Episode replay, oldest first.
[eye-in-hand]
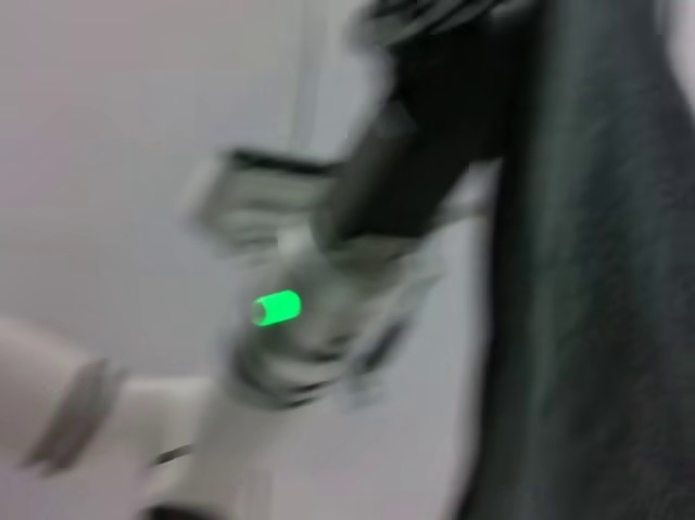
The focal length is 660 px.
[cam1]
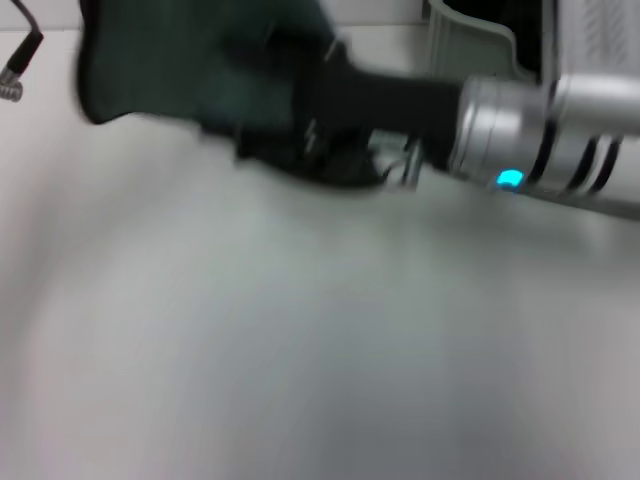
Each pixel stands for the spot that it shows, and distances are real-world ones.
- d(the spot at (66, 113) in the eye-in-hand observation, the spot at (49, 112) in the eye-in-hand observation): 15 mm
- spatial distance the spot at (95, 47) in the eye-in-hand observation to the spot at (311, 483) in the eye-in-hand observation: 471 mm
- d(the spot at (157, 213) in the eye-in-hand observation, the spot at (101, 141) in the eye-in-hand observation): 85 mm
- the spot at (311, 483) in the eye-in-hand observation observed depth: 651 mm
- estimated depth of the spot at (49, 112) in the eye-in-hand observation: 621 mm
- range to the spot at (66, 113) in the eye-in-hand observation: 624 mm
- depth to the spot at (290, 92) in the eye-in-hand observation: 665 mm
